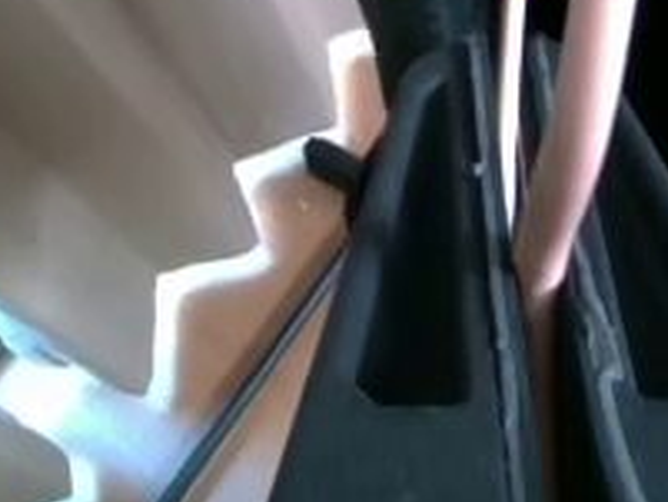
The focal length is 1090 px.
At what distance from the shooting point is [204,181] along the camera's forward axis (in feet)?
3.814

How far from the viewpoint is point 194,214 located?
3.875 feet

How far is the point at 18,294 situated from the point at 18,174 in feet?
0.340

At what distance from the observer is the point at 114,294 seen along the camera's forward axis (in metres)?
1.146

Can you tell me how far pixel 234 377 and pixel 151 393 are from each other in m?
0.096

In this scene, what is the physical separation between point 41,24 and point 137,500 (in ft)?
1.824

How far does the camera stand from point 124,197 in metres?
1.100

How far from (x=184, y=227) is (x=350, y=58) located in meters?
0.322

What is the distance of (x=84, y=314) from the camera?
1.076 meters

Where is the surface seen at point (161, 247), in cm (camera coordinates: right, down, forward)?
(-18.5, -0.6, 120.7)

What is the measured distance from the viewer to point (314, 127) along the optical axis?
129.8cm

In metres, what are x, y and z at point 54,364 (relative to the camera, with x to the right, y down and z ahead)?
(-0.287, 0.114, 1.173)

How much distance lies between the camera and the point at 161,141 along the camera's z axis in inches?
41.81

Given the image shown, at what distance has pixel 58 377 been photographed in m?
1.284

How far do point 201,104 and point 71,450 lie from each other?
40.9 cm

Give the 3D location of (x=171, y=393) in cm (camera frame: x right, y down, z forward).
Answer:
(-17.7, 15.5, 124.6)

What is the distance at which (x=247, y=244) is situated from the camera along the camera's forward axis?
1277 millimetres
